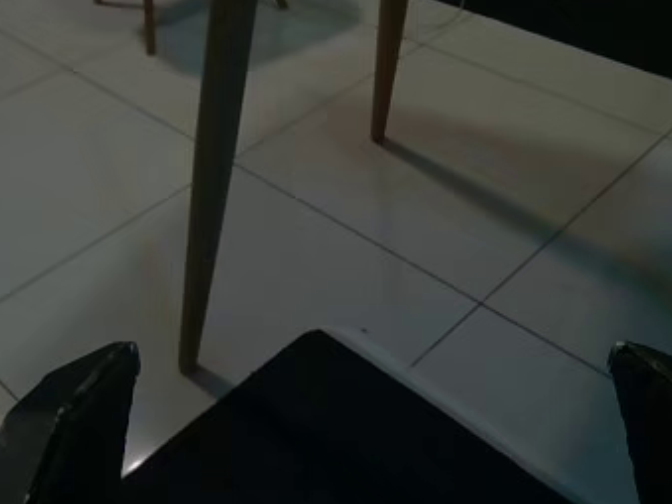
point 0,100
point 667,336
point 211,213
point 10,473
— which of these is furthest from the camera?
point 0,100

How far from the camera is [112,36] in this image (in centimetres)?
141.5

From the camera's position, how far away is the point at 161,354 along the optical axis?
2.898 feet

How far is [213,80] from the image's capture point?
2.086 feet

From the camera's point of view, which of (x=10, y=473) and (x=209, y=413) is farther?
(x=209, y=413)

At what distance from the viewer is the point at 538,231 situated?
1017 mm

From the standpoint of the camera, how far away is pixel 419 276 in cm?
96.3

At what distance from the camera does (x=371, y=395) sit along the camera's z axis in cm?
82.6

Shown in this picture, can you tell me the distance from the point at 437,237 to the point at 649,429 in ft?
3.032

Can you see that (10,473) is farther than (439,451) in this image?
No

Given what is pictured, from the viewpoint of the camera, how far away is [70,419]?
0.082m

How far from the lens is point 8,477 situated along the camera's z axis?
0.075 meters

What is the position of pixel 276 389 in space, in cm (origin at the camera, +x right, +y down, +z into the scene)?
(-6.1, 14.2, 83.2)

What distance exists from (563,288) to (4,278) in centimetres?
66.7

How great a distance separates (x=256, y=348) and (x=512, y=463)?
29.7 centimetres

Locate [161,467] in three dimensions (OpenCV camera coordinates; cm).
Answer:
(-16.6, 20.6, 76.5)

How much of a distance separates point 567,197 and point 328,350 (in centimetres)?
40.4

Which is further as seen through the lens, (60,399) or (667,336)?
(667,336)

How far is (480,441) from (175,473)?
0.294 metres

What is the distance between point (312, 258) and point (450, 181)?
0.235m

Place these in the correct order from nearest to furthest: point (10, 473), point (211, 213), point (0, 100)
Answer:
point (10, 473) < point (211, 213) < point (0, 100)

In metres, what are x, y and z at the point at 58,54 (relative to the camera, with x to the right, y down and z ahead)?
(-0.464, -0.330, 1.372)

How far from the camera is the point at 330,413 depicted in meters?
0.807
